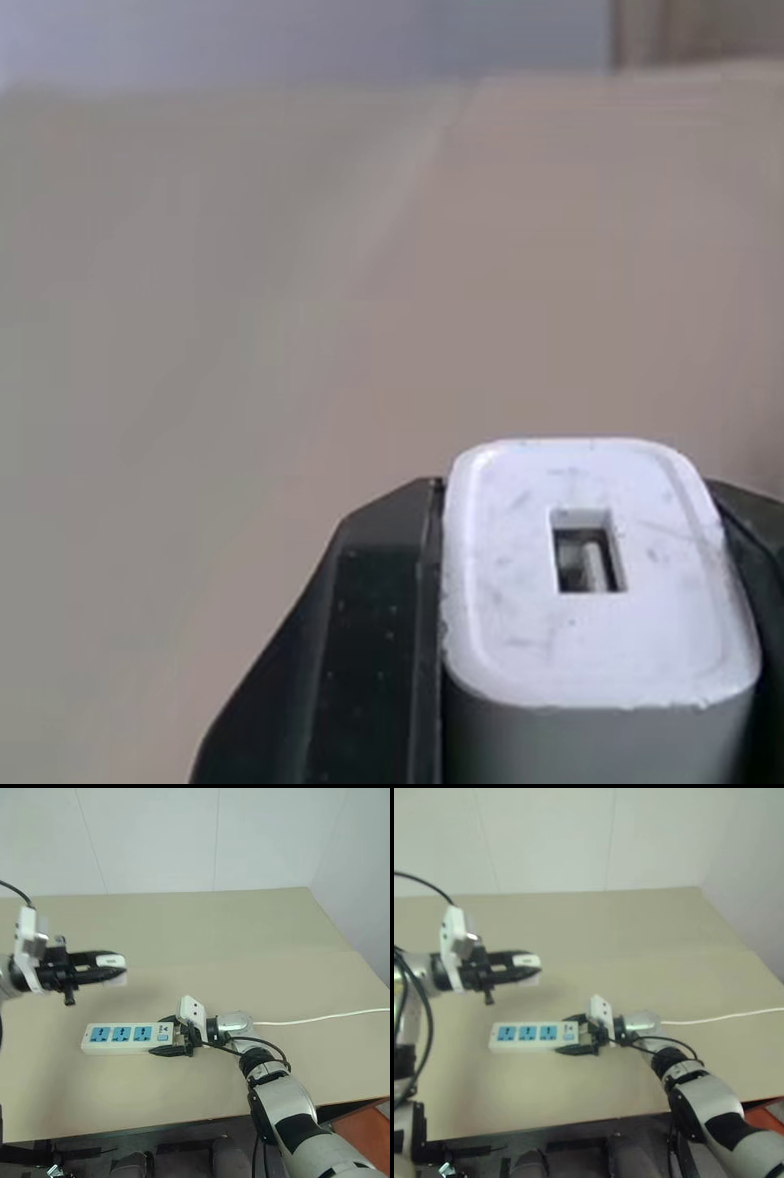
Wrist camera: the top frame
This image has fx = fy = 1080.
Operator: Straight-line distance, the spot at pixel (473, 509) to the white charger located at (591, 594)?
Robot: 1.1 cm.
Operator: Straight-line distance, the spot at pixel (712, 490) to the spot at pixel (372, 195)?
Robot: 54.7 cm.
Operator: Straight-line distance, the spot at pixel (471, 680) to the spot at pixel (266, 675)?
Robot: 1.3 cm.
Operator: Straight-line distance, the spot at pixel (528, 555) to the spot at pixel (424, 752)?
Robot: 2.1 cm.
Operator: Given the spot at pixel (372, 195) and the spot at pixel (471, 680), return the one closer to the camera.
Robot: The spot at pixel (471, 680).
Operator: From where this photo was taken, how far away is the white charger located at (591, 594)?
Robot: 7.9 cm.
